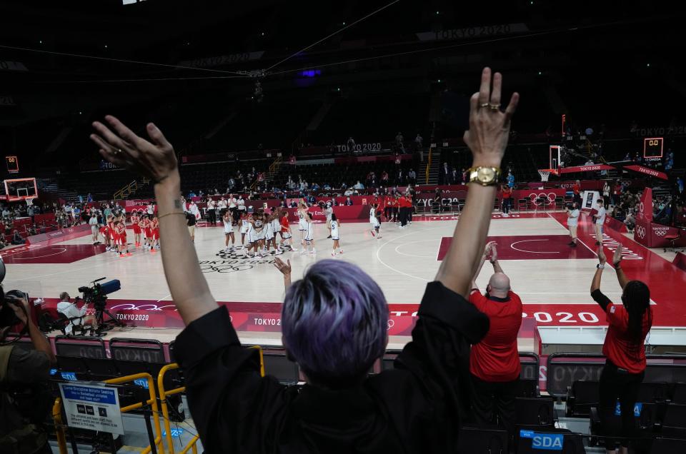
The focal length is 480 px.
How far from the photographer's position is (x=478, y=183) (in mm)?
1549

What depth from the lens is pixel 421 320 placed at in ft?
4.65

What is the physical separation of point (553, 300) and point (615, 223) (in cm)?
1078

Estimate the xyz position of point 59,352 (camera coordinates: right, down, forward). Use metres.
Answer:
(-5.16, 2.29, 8.71)

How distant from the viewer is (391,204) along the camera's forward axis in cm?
2666

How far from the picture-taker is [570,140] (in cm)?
3331

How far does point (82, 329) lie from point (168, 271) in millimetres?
11207

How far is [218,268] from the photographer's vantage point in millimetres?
16875

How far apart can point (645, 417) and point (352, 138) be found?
123 ft

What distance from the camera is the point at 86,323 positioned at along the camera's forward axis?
36.8 ft

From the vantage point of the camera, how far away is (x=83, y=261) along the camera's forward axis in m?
20.1

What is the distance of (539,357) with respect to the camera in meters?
6.43

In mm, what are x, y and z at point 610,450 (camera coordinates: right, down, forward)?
(2601, 2170, 4645)

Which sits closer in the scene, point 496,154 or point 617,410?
point 496,154

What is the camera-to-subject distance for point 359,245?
1997cm

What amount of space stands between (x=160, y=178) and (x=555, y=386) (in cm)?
624

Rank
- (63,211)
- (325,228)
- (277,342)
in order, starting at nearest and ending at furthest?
(277,342), (325,228), (63,211)

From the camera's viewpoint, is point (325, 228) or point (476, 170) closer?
point (476, 170)

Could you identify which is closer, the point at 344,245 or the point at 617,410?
the point at 617,410

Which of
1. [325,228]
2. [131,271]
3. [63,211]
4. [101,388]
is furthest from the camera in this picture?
[63,211]

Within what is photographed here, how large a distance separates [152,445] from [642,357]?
15.0 feet

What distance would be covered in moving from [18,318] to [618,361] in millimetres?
4966

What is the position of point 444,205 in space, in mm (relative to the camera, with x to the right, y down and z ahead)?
(6368, -1373, 30094)
